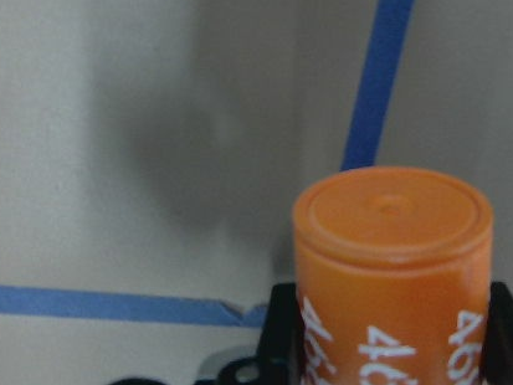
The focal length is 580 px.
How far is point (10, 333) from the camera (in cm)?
17.7
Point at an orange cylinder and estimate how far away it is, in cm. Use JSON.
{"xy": [393, 241], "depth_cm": 12.3}
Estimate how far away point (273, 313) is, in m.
0.139
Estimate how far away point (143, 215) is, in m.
0.173
